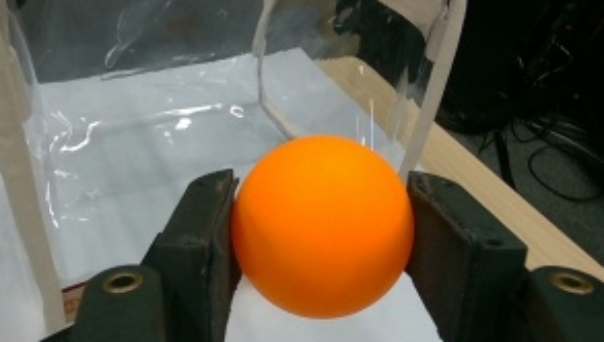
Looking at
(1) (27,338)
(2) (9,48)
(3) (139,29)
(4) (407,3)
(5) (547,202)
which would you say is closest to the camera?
(2) (9,48)

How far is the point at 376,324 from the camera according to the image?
30.9 cm

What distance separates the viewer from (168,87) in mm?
460

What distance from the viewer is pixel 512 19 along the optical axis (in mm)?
1415

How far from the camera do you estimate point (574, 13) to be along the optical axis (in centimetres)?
162.4

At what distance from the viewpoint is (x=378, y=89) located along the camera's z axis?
535 millimetres

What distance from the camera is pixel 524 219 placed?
0.447 metres

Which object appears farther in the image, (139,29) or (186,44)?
(186,44)

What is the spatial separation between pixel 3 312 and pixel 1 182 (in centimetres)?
11.5

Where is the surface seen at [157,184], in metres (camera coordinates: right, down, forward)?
(-0.119, 0.011, 0.363)

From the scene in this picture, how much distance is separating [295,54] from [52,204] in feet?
1.111

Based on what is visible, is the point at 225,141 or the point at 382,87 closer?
the point at 225,141

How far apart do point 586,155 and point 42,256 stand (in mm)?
1894

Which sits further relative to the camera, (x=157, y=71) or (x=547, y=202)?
(x=547, y=202)

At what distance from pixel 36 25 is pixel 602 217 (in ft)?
5.358

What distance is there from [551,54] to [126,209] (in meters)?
1.810

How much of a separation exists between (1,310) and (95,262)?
61mm

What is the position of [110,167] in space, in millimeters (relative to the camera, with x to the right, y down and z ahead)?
(-159, -2, 365)

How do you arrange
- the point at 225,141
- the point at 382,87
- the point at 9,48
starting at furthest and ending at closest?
the point at 382,87, the point at 225,141, the point at 9,48

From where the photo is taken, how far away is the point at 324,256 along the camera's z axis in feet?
0.246

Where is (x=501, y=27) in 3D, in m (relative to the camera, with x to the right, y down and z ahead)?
(0.626, -0.449, 1.437)

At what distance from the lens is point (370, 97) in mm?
521

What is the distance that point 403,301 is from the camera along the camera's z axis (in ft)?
1.072
